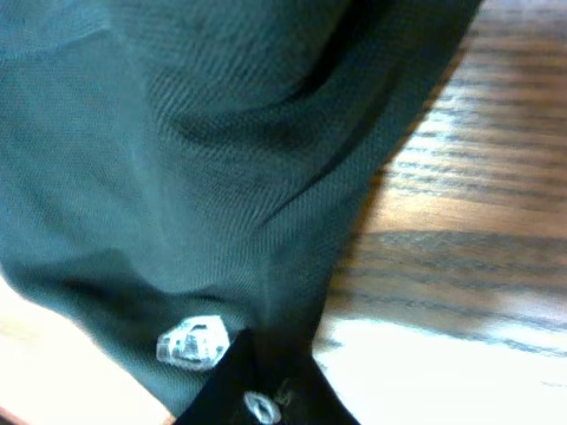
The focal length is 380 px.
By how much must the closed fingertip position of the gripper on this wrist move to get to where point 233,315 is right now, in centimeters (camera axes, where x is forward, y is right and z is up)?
(1.0, -1.0, 0.6)

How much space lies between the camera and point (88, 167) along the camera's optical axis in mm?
114

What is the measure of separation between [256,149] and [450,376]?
7.5 cm

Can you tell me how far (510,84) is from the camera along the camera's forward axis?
0.071 metres

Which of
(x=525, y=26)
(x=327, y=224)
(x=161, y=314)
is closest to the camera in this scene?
(x=525, y=26)

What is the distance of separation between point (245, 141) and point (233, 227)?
21 millimetres

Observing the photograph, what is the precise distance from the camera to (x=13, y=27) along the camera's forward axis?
0.357 feet

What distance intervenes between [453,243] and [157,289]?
0.270 feet

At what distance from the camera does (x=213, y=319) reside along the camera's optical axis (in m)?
0.109

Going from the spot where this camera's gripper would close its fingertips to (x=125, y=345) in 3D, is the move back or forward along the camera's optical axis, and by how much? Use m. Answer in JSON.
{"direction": "forward", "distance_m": 0.021}

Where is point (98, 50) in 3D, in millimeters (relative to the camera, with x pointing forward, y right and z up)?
(99, -49, 43)

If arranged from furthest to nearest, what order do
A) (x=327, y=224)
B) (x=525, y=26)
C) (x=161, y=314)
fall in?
(x=161, y=314) → (x=327, y=224) → (x=525, y=26)

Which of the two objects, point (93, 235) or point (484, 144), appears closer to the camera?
point (484, 144)

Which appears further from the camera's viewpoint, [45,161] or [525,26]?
[45,161]

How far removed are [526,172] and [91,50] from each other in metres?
0.107

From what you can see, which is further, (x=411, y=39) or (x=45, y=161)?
(x=45, y=161)

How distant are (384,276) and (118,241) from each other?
79 mm

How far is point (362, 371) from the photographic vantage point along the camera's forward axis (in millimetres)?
110

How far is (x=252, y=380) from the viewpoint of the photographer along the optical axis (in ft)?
0.261

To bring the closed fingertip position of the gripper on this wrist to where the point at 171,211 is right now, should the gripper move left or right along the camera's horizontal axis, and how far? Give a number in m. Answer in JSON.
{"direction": "left", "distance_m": 0.023}

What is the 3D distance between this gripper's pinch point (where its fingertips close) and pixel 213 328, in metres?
0.021

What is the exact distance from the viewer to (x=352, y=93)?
2.98 inches

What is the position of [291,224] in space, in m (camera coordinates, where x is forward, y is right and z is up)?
(0.088, 0.002, -0.003)

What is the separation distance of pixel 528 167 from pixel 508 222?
0.012m

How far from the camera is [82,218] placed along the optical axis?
4.73 inches

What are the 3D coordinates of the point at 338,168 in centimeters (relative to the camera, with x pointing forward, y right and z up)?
(8.4, 1.2, 1.0)

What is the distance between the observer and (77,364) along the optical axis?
0.600ft
